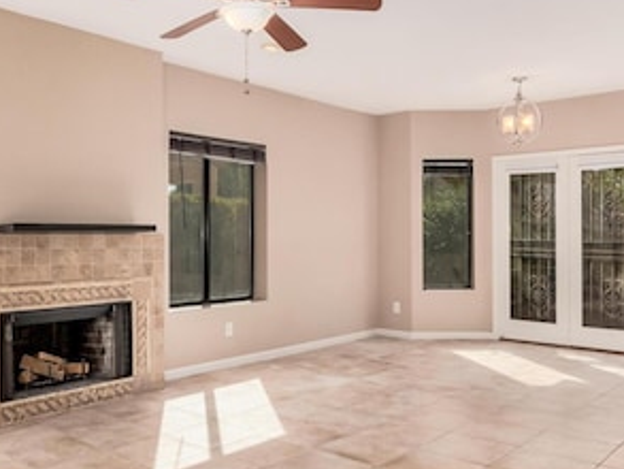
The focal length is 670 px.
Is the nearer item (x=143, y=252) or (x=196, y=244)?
(x=143, y=252)

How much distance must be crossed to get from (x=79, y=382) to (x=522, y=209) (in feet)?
16.7

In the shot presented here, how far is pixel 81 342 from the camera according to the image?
16.0 feet

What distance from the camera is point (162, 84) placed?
17.2 ft

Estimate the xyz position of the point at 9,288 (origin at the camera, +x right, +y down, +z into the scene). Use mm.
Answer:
(-1925, 346, 4076)

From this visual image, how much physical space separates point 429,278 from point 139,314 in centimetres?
385

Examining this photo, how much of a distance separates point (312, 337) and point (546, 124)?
3.32 metres

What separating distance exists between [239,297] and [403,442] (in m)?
2.70

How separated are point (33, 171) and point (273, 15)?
6.83 ft

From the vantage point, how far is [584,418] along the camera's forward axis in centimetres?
457

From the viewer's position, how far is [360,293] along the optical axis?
7680 mm

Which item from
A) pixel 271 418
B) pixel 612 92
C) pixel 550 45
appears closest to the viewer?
pixel 271 418

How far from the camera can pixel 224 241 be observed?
6.17 metres

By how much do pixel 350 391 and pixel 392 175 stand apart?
131 inches

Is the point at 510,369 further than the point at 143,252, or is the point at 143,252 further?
the point at 510,369

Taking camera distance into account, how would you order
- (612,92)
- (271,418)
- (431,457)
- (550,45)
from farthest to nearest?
(612,92)
(550,45)
(271,418)
(431,457)

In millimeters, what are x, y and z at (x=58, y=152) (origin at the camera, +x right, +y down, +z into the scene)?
(-1742, -561, 4424)

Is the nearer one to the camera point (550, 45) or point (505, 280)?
point (550, 45)

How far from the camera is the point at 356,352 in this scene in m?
6.79

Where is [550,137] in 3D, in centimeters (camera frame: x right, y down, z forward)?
(247, -102, 728)

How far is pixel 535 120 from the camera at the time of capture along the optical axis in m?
5.89

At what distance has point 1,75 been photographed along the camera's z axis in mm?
4080

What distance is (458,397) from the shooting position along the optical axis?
5.05 metres
